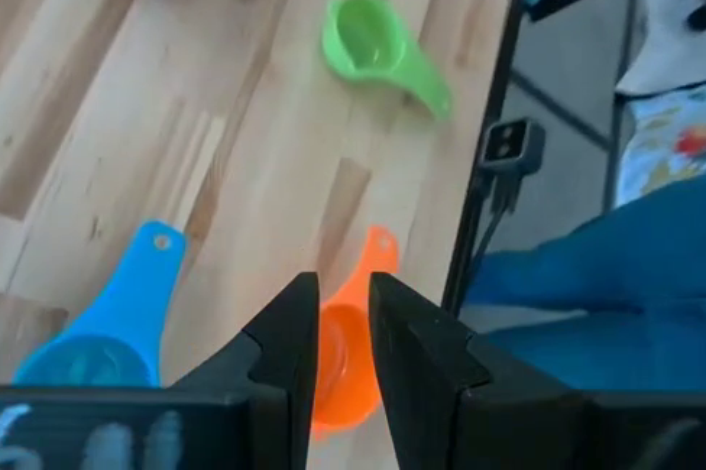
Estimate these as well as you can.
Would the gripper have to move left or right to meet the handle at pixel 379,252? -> Hmm, right.
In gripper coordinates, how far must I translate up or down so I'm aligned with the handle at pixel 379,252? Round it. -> Go 11 centimetres down.
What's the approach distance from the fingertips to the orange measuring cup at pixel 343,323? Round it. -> Still 21 centimetres.
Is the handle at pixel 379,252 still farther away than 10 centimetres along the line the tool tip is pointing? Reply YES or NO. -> YES
